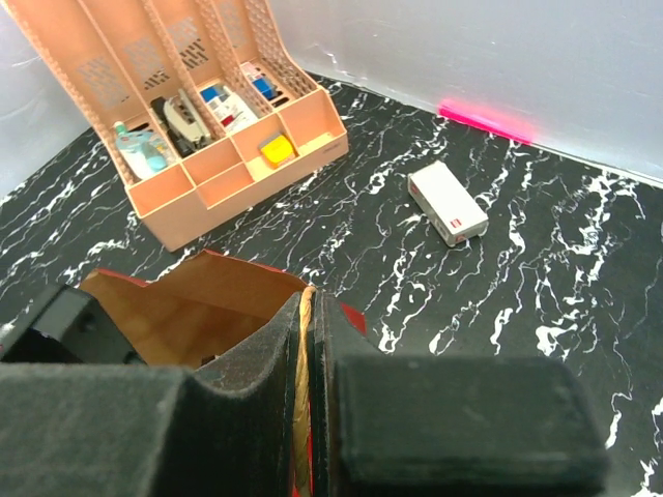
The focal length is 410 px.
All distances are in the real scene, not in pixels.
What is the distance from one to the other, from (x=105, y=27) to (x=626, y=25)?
719 millimetres

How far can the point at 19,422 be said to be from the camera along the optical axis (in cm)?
3.2

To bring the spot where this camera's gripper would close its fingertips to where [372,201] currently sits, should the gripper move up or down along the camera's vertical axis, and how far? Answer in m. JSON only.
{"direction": "up", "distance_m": 0.093}

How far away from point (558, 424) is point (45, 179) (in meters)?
0.882

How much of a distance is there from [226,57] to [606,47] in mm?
569

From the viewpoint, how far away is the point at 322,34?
73.5 cm

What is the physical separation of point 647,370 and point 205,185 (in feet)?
1.939

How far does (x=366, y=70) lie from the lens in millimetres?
734

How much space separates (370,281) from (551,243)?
0.245m

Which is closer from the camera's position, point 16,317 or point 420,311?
point 420,311

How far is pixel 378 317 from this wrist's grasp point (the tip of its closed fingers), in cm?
37.4

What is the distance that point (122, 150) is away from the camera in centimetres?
67.8

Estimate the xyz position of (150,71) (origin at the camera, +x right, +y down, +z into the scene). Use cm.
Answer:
(-31.9, -31.7, 70.9)

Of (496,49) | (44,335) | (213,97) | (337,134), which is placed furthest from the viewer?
(213,97)

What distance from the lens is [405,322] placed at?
504 millimetres

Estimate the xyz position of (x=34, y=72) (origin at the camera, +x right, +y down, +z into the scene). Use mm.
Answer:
(-513, -310, 695)

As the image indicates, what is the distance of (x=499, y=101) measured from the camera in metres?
0.629

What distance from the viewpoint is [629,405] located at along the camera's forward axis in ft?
1.399

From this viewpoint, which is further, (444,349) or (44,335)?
(444,349)

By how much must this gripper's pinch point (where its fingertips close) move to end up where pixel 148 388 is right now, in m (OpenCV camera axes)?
(-0.007, -0.005, -0.116)

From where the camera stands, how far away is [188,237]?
23.60 inches

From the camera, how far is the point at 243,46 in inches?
29.92

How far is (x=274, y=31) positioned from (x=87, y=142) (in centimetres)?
41.0

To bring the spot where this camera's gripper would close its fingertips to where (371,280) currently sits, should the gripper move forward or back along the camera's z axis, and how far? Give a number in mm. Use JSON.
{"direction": "forward", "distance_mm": 390}

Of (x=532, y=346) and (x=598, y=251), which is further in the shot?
(x=598, y=251)

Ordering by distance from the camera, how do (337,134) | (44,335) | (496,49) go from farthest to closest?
(337,134)
(496,49)
(44,335)

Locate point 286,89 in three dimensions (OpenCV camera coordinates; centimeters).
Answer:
(-8.4, -29.9, 74.6)
